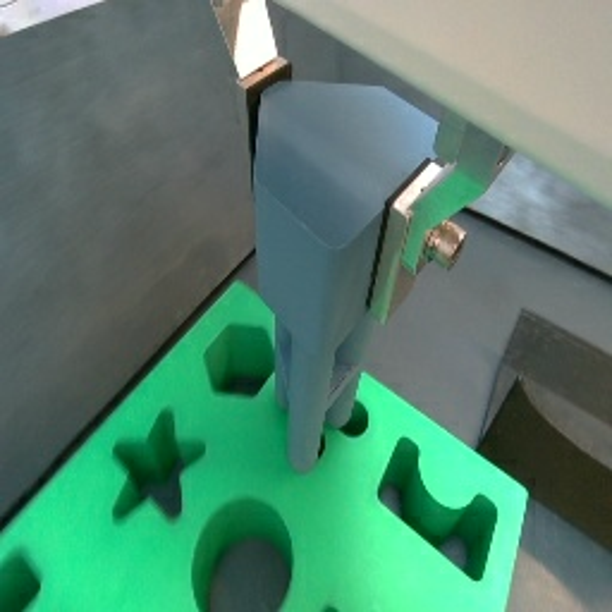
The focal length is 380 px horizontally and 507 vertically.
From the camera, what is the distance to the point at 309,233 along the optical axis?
0.375 ft

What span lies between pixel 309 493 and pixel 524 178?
376 millimetres

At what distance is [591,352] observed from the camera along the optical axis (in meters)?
0.30

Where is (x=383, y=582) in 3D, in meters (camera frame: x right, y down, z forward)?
(0.044, 0.106, 0.192)

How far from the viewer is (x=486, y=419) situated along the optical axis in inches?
11.72

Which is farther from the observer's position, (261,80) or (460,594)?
(460,594)

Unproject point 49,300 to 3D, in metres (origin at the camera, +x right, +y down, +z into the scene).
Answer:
(-0.180, -0.005, 0.267)

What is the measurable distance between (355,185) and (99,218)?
0.25 meters

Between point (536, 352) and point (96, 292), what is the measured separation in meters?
0.36

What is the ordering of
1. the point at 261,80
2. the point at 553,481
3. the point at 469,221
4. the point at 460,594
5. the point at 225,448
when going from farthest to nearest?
1. the point at 469,221
2. the point at 553,481
3. the point at 225,448
4. the point at 460,594
5. the point at 261,80

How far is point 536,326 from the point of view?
0.31 m

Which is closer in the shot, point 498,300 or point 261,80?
point 261,80

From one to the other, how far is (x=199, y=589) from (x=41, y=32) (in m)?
0.32

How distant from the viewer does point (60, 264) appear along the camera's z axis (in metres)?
0.27

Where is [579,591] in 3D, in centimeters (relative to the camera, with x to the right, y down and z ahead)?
(18.0, 13.6, 23.9)

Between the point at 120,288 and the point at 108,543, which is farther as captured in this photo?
the point at 120,288

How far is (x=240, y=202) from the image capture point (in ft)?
1.27

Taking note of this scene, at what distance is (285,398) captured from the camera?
0.23 m

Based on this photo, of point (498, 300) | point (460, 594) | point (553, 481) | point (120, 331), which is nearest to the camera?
point (460, 594)

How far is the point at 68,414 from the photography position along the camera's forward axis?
0.902 feet

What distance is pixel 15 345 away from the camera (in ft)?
0.83

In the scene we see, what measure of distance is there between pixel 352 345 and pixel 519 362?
0.21m

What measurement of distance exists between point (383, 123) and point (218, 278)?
10.03 inches
